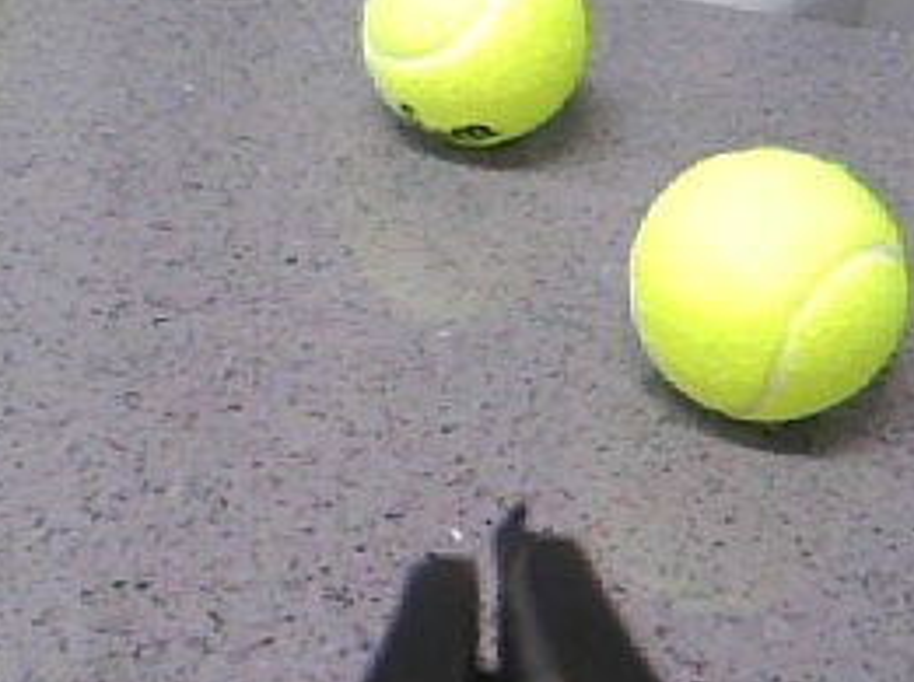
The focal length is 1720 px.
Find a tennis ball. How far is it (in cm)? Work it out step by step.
Location: (772, 288)
Edge pixels: (632, 285), (908, 285)
Apparent size = 908 - 632 = 276 px
Real size: about 6.5 cm
Distance = focal length * real size / apparent size = 1720 * 6.5 / 276 = 40.5 cm
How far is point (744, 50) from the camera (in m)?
0.611
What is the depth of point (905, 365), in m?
0.458
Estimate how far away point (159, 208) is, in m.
0.475
